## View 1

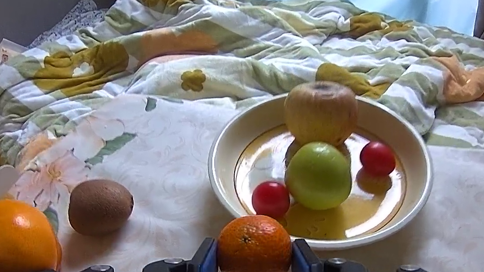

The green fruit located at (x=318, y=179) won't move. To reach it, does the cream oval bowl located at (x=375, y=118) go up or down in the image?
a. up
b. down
b. down
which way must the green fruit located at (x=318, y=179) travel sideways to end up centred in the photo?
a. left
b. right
a. left
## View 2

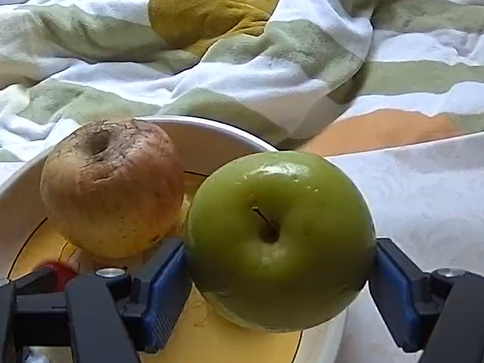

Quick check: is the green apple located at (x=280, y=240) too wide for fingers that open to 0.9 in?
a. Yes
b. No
a. Yes
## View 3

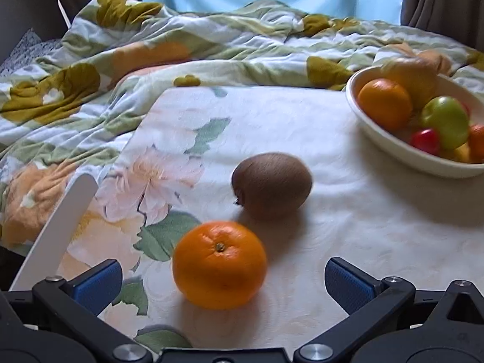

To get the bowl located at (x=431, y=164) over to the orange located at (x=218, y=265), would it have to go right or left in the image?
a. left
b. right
a. left
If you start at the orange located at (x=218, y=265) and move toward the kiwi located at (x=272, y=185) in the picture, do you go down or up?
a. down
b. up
b. up
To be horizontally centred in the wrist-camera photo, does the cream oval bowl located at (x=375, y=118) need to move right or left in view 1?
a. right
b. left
b. left
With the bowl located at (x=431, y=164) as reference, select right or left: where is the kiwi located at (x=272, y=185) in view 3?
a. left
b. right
a. left
